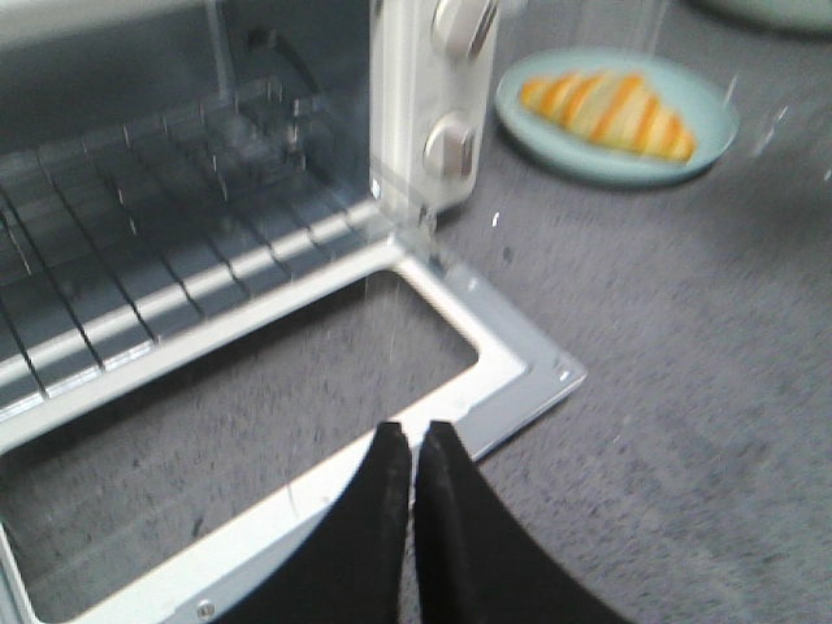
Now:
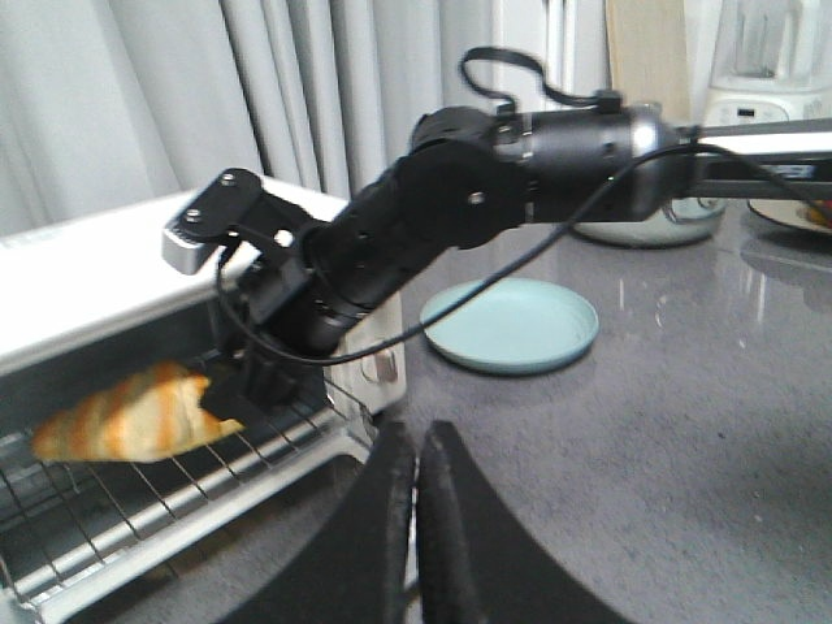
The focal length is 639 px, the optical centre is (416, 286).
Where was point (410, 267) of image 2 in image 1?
moved
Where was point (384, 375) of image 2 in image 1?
[452, 166]
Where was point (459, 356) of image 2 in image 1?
[542, 153]
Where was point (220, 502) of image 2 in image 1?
[220, 315]
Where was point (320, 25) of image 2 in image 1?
out of view
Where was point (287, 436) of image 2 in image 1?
[314, 234]
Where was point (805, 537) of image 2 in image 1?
out of view
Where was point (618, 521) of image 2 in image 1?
[745, 402]
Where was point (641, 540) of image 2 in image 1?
[776, 432]
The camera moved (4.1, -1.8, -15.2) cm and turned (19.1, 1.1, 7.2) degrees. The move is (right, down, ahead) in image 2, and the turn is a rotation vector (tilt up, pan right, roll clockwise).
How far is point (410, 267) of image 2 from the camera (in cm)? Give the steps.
Match in image 1: it moved, so can't triangulate
Depth by eye ≈ 33.3 cm
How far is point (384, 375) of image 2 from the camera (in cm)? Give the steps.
Match in image 1: (452, 166)
Lens distortion: small
With the camera's turn undone = (452, 166) rotated by (-19.1, -1.1, -7.2) degrees = (438, 378)
Disparity in x = 438 - 384 = 54 px
Pixels from centre = 438 - 416 = 22 px
Depth = (focal length · move right - pixels from centre · move ahead) / disparity = (639 · 4.1 - 22 · (-15.2)) / 54 = (2619.9 - (-334.4)) / 54 = 2954.3 / 54 = 54.7 cm
